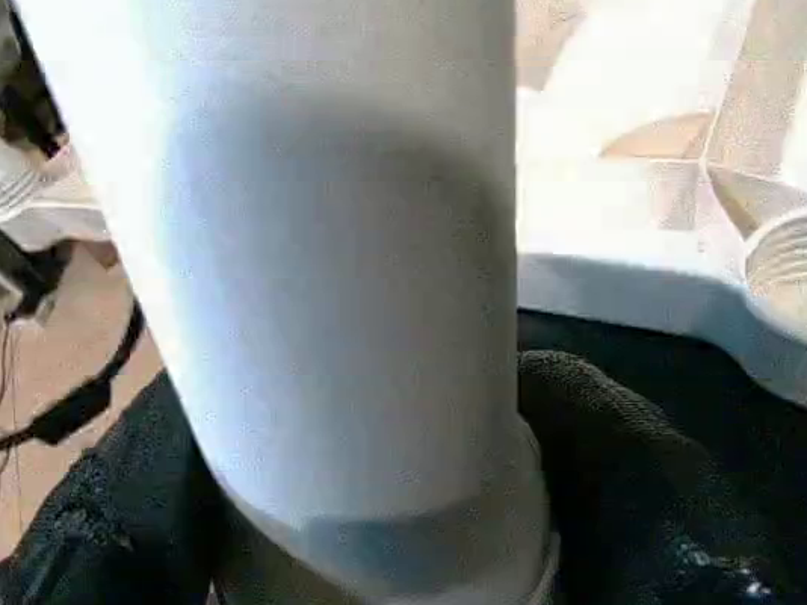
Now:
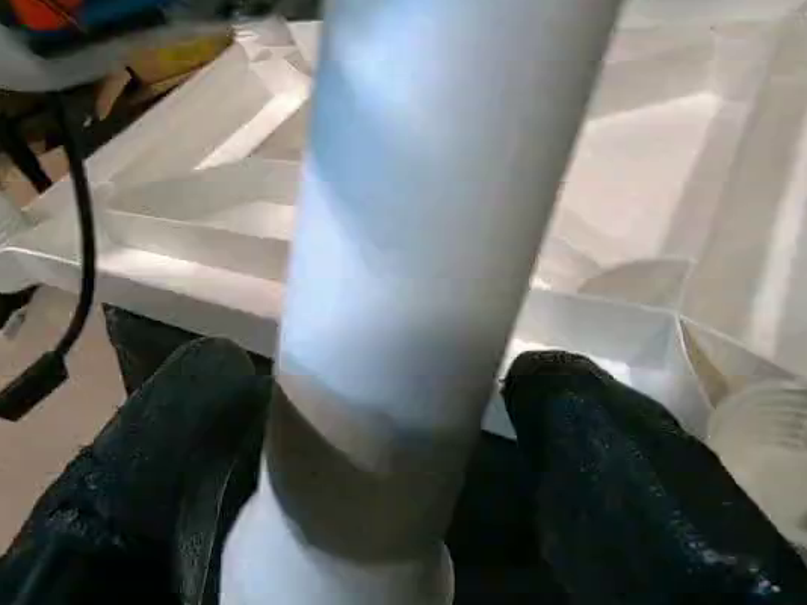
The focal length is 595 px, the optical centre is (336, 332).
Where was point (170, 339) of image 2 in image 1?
hidden
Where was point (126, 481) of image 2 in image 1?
on the gripper
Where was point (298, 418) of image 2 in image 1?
on the gripper
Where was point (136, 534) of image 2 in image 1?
on the gripper
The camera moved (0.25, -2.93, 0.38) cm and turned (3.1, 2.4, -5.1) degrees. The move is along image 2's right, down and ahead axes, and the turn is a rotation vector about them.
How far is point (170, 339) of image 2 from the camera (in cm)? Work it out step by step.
Same point in image 1: hidden, so can't triangulate
Estimated depth ≈ 32.7 cm
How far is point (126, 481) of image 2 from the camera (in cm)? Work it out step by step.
Same point in image 1: it moves with the camera, so can't triangulate
Estimated depth ≈ 6.9 cm
